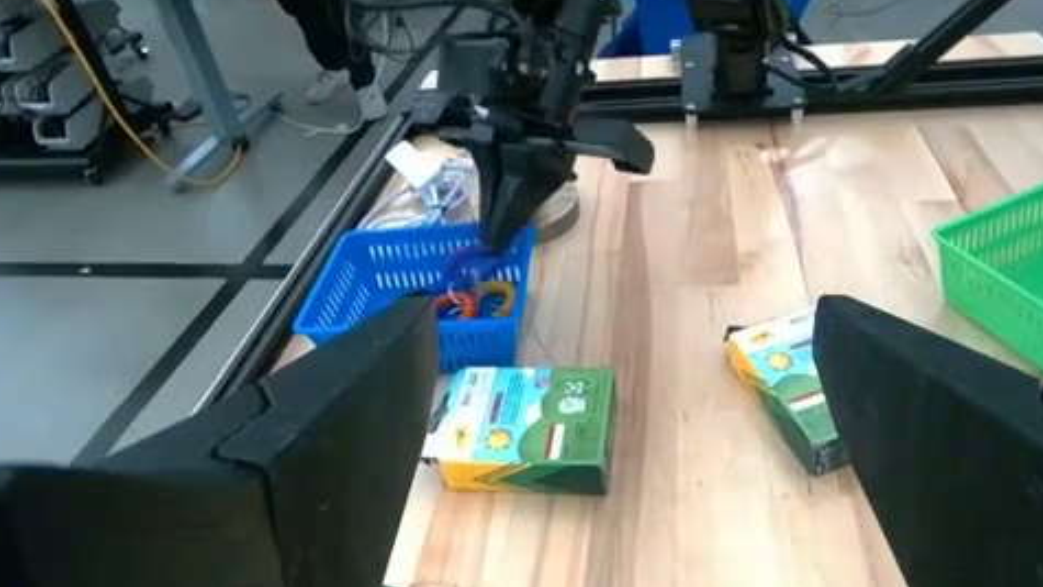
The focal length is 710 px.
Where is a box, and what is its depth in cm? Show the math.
Position in the image: (521, 436)
Endpoints: (519, 368), (519, 491)
Apparent span = 491 - 368 = 123 px
Real span: about 7.5 cm
Depth = focal length * real span / apparent span = 710 * 7.5 / 123 = 43.3 cm
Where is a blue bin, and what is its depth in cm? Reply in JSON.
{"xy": [389, 264], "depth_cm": 56.1}
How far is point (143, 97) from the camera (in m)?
2.849
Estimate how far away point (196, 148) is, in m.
2.722
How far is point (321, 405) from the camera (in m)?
0.070
